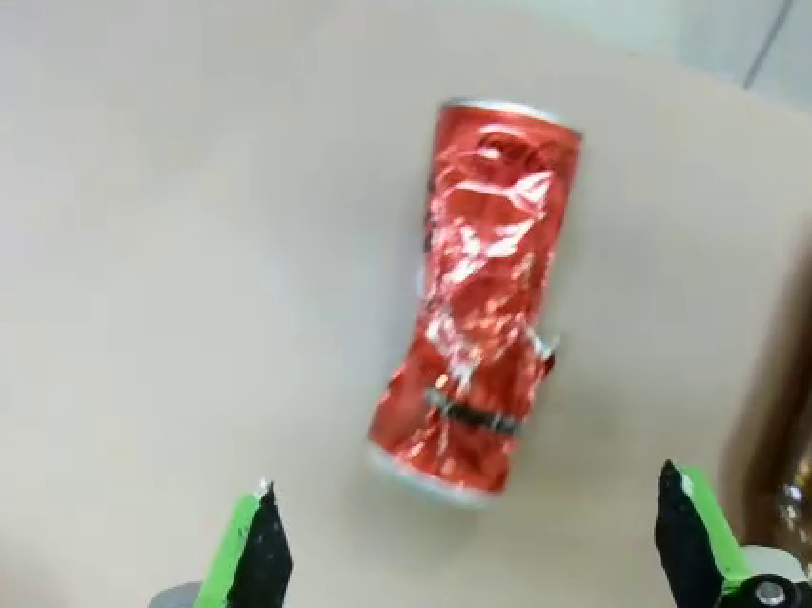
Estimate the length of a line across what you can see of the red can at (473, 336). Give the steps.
True span ≈ 12.4 cm
Endpoints: (440, 492), (524, 108)
Span in the image = √((524 - 440)² + (492 - 108)²) = 393 px
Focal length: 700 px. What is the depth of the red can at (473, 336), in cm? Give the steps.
Distance from the camera = focal length × true span / span in the image = 700 × 12.4 / 393 = 22.1 cm
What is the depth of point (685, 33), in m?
1.110
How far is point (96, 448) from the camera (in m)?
0.268
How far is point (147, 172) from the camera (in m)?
0.264
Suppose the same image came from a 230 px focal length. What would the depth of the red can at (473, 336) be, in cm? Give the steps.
Distance from the camera = focal length × true span / span in the image = 230 × 12.4 / 393 = 7.3 cm
